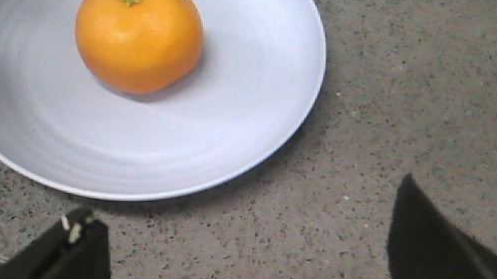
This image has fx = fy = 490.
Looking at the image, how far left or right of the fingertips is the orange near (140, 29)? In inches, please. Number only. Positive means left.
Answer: +2.2
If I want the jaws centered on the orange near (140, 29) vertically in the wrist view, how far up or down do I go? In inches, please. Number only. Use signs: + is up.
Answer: +0.6
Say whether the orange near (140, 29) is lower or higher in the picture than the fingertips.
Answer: higher
